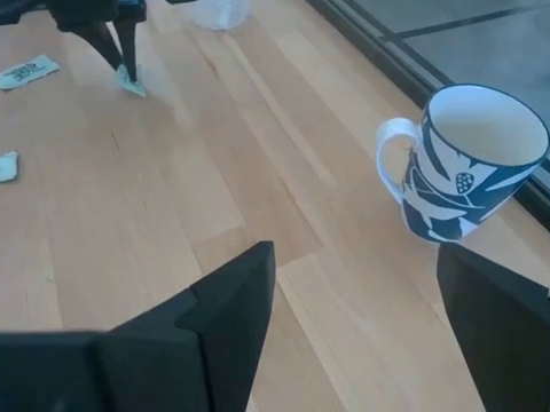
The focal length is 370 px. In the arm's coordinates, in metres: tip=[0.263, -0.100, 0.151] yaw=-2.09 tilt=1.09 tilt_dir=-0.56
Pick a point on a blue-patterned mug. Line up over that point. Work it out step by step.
Blue-patterned mug: at (479, 137)
Spot straight below the gripper: (313, 407)
Error right in the picture ~ 0.122 m
Error up in the picture ~ 0.179 m
Picture right, in the arm's axes = (cos(yaw), sin(yaw)) = (cos(-2.09), sin(-2.09)) = (-0.496, -0.868)
Picture up, in the arm's axes = (-sin(yaw), cos(yaw)) = (0.868, -0.496)
Move = error right * picture right + error up * picture up = 0.122 * (-0.496, -0.868) + 0.179 * (0.868, -0.496) = (0.095, -0.195) m
New position = tip + move = (0.263, -0.100) + (0.095, -0.195) = (0.358, -0.295) m
Length of the move = sqrt(0.095**2 + (-0.195)**2) = 0.217 m
Lined up before moving (within 0.02 m)? 0.217 >= 0.02, so no
